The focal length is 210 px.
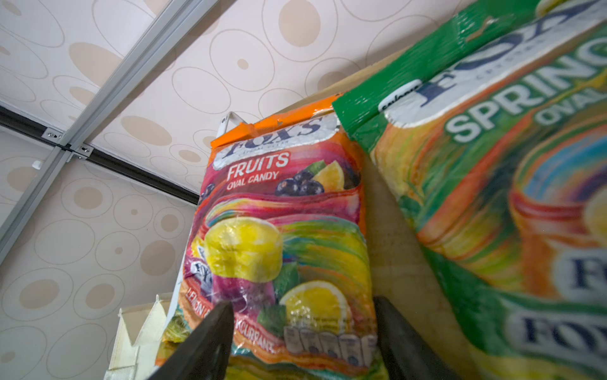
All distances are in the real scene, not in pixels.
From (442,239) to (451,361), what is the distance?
1.80 inches

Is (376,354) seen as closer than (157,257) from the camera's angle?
Yes

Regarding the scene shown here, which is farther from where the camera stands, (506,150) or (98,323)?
(98,323)

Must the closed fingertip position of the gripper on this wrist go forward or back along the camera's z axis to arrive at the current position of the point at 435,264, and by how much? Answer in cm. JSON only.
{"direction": "back", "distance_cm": 2.0}

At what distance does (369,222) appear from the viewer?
0.379ft

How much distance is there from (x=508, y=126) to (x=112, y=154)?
0.827 meters

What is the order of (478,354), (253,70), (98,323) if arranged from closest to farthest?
(478,354)
(253,70)
(98,323)

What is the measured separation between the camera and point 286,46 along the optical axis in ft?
1.041

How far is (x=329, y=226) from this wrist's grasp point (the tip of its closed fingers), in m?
0.037

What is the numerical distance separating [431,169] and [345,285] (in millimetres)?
52

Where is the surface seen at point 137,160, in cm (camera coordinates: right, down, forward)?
(-49.9, -7.9, 63.4)

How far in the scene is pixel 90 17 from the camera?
29.8 centimetres

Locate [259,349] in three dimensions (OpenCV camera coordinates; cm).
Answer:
(-1.8, 6.2, 8.7)

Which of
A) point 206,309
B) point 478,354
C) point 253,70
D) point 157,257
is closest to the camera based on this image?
point 478,354

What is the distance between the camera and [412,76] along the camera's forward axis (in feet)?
0.327

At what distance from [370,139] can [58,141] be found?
0.769 metres

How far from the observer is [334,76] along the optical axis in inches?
13.98

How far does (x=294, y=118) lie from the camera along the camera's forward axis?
0.152 m

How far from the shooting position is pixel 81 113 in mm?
444

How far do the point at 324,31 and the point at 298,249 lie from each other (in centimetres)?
30.8

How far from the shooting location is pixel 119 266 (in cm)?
61.0

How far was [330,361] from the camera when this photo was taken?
78mm

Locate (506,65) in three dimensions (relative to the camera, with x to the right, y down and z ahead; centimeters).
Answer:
(7.4, -4.2, 7.7)

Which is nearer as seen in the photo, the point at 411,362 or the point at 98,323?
the point at 411,362

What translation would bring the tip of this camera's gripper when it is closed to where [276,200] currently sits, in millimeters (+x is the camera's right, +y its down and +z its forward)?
(-13, -44, 14)

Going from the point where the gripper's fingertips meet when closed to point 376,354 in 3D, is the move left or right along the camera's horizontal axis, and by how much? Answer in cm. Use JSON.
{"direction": "right", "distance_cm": 2.7}

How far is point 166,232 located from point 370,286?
0.824m
